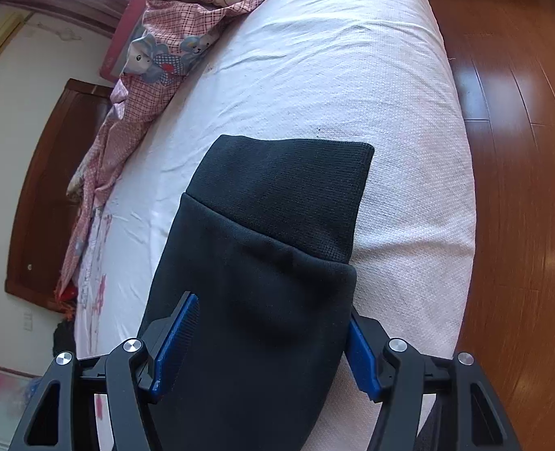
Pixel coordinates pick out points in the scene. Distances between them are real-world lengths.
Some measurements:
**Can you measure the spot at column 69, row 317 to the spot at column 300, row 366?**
162.7 cm.

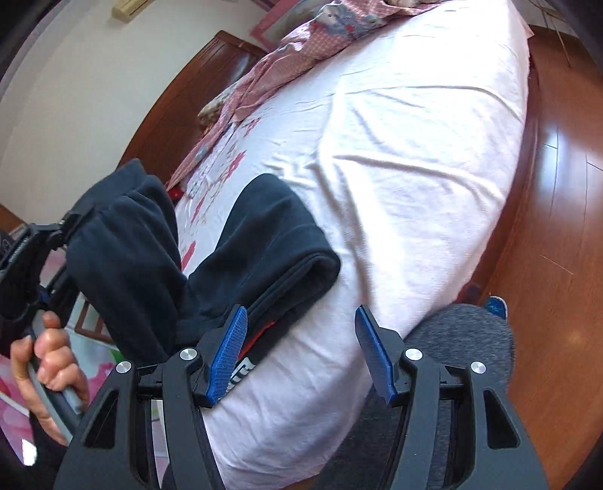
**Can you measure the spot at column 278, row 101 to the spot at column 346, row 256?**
67.7 cm.

